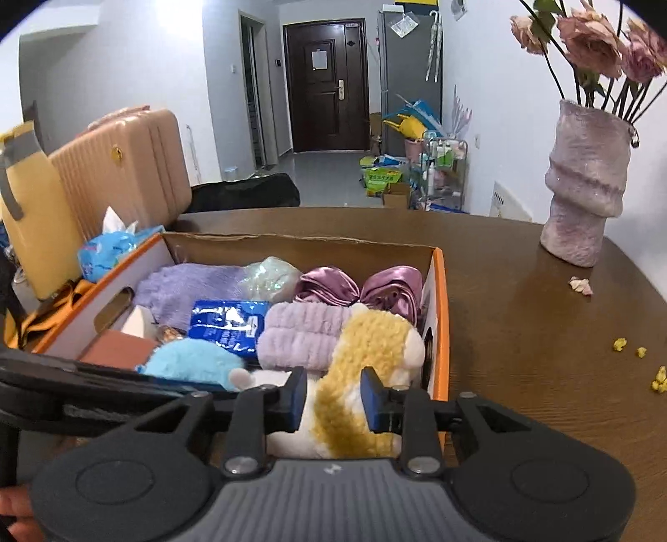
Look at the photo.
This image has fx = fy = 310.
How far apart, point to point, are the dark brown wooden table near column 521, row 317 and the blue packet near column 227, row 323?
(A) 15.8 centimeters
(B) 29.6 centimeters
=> B
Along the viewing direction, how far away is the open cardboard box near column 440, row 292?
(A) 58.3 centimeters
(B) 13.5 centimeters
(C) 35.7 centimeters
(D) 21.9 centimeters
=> D
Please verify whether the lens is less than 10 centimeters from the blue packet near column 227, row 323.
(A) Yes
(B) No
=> B
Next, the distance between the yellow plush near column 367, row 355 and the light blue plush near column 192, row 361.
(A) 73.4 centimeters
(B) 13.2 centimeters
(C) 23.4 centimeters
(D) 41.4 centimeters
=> B
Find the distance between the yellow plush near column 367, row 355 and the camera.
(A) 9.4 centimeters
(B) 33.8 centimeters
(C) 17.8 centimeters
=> C
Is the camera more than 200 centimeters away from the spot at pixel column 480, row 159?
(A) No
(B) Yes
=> A
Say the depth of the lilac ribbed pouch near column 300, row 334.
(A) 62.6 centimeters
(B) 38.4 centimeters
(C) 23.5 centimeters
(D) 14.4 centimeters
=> C
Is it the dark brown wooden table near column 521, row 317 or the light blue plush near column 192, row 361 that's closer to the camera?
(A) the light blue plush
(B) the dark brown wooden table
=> A
